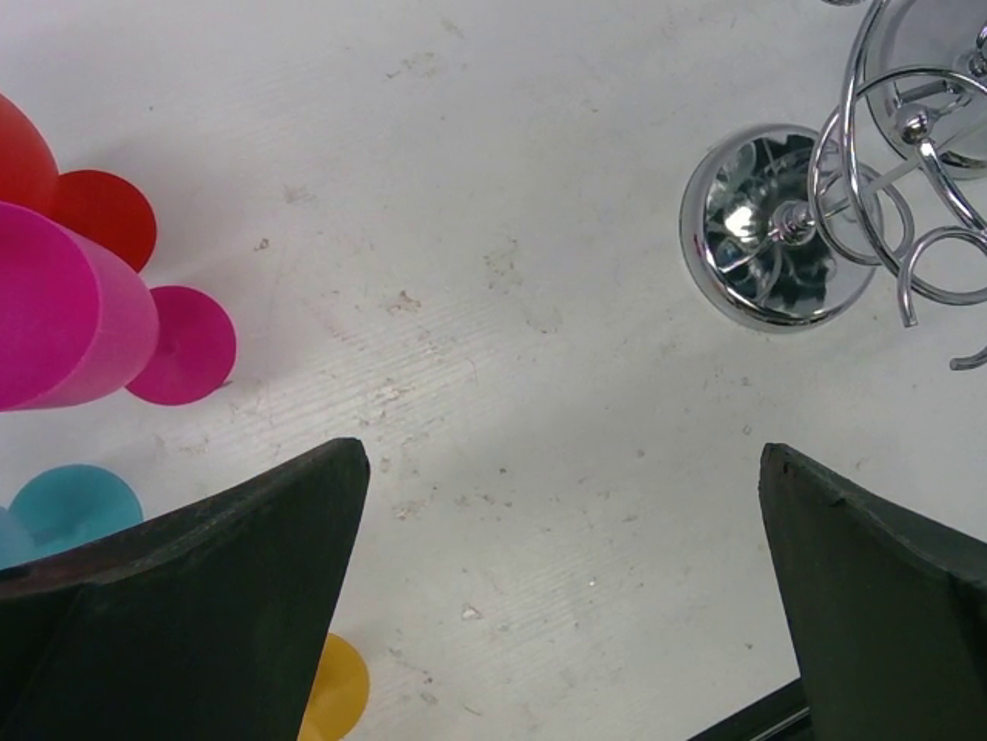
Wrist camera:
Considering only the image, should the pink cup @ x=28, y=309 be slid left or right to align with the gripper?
right
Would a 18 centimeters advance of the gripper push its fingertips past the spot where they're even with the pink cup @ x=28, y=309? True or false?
true
